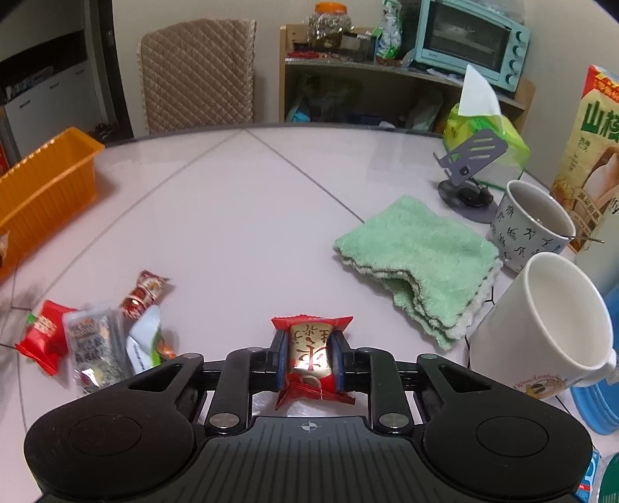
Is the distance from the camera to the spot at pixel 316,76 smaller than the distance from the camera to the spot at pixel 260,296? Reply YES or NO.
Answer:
NO
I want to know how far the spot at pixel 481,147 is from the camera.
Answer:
approximately 264 mm
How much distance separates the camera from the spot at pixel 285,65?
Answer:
approximately 659 mm
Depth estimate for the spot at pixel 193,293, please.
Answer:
approximately 213 mm
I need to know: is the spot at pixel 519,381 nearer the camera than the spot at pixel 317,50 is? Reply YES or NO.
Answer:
YES
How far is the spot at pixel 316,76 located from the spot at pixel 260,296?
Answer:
approximately 1131 mm
